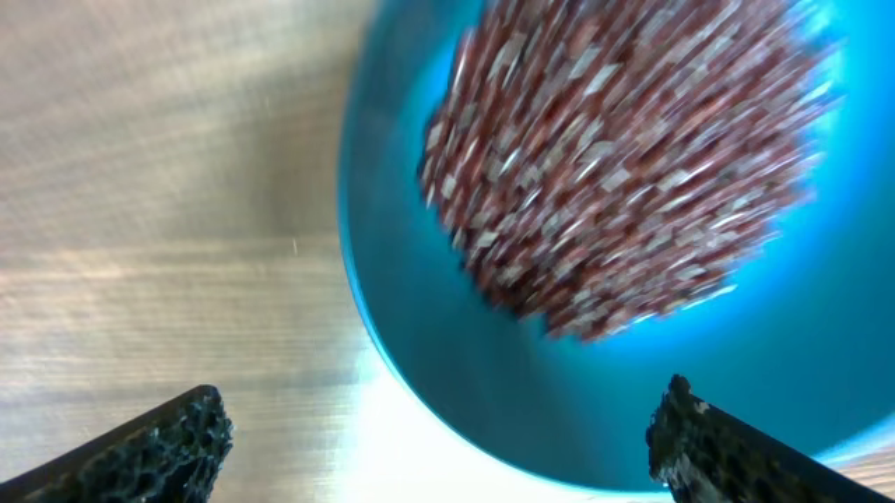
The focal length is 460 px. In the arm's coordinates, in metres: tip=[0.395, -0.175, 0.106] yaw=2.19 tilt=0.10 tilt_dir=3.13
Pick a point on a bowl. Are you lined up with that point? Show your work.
Bowl: at (781, 350)
Where the gripper would land: (439, 345)
Gap right in the picture ≈ 0.111 m
Gap up in the picture ≈ -0.015 m
Picture right, in the arm's axes = (cos(yaw), sin(yaw)) = (cos(2.19), sin(2.19)) = (-0.580, 0.814)
Picture up, in the arm's axes = (-sin(yaw), cos(yaw)) = (-0.814, -0.580)
Move = gap right · picture right + gap up · picture up = 0.111 · (-0.580, 0.814) + (-0.015) · (-0.814, -0.580) = (-0.052, 0.099) m
Target = tip + move = (0.395, -0.175) + (-0.052, 0.099) = (0.343, -0.076) m
Distance to move = √((-0.052)² + 0.099²) = 0.112 m
Lined up (within 0.02 m)? 0.112 ≥ 0.02, so no
